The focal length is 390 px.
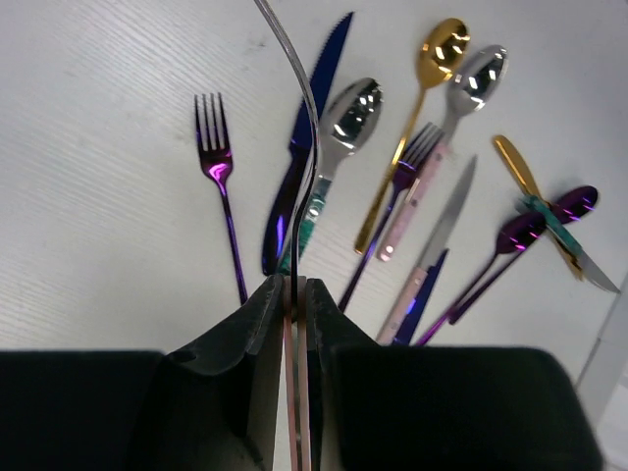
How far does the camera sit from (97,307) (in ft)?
0.86

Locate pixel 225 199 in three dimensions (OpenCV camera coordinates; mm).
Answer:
(-62, -31, 280)

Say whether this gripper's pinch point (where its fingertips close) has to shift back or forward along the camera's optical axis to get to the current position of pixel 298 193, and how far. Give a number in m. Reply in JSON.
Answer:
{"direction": "forward", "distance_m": 0.152}

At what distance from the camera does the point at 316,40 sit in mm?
289

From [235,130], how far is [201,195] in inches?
2.12

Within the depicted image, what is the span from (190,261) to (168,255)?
0.02m

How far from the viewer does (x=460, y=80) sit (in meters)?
0.33

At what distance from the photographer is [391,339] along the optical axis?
0.35 m

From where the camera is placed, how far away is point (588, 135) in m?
0.41

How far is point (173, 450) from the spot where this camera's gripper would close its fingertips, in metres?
0.11

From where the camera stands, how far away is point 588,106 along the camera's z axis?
0.41 m

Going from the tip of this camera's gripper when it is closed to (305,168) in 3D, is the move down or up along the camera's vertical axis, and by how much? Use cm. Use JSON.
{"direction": "up", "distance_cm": 7.4}

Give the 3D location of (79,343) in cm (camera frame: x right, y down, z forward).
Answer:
(-15.8, 7.0, 26.0)

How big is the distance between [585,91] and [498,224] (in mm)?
175

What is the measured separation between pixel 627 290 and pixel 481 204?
0.27 meters

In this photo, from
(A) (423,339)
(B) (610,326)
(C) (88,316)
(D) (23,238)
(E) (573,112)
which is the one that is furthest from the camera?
(B) (610,326)

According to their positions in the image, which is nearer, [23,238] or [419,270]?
[23,238]

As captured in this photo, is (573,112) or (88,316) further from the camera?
(573,112)

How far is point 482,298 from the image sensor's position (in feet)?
1.29

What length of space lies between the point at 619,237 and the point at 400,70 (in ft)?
1.18

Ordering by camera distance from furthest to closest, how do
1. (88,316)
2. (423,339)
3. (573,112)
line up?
(573,112), (423,339), (88,316)

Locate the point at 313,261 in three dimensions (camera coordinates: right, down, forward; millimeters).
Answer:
(3, 16, 316)

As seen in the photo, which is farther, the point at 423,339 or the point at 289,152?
the point at 423,339

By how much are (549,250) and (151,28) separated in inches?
17.03

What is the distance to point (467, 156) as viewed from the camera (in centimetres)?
35.8

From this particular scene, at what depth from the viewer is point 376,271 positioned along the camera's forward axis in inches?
13.38

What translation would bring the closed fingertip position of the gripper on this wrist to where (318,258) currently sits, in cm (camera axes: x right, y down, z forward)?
(1.2, -0.3, 16.8)
